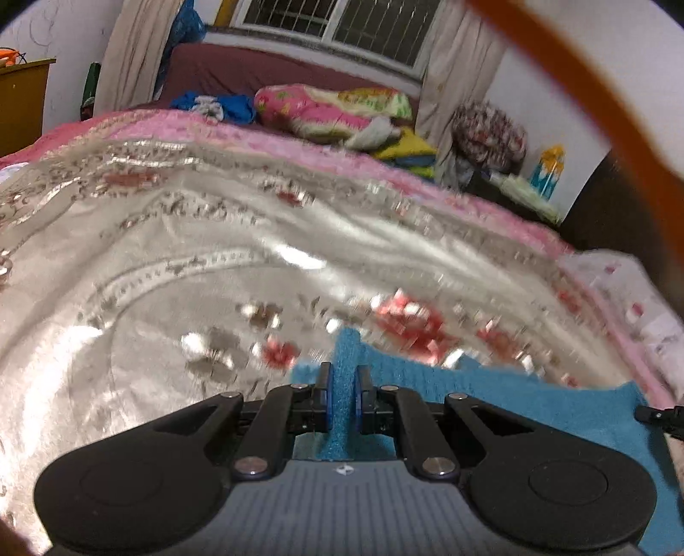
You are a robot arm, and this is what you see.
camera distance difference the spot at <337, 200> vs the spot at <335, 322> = 0.24m
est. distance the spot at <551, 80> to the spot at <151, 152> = 2.21m
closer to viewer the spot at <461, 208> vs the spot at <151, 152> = the spot at <151, 152>
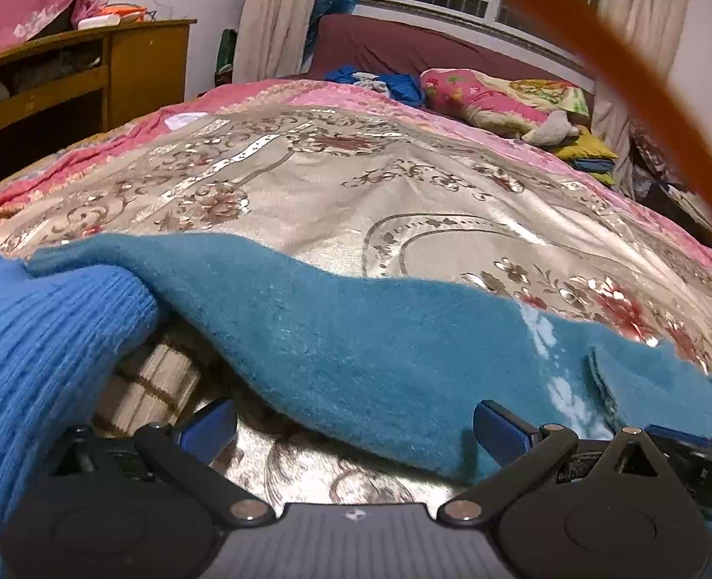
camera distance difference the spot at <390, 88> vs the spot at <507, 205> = 1.08m
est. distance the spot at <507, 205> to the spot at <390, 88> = 1.38m
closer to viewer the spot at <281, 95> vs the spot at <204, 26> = the spot at <281, 95>
